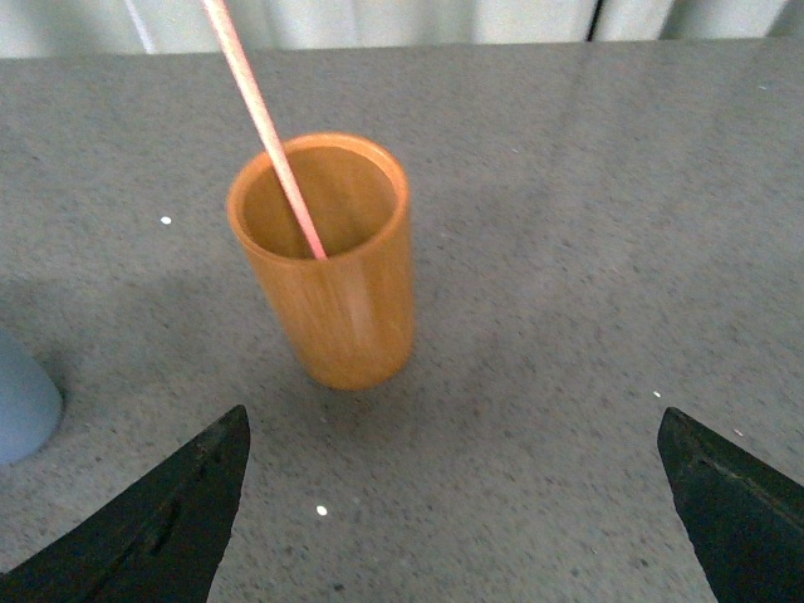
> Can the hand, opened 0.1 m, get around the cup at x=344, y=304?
Yes.
